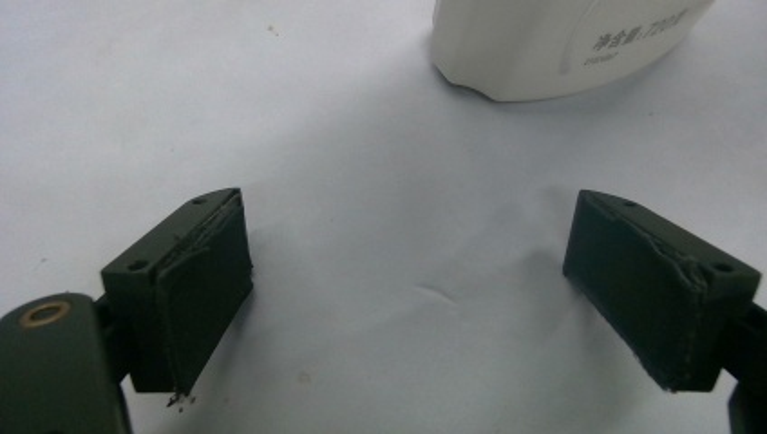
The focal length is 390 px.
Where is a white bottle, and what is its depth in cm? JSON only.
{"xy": [525, 49], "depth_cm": 10.4}
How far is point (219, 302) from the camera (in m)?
0.079
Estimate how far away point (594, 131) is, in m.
0.123
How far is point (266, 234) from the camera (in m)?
0.108
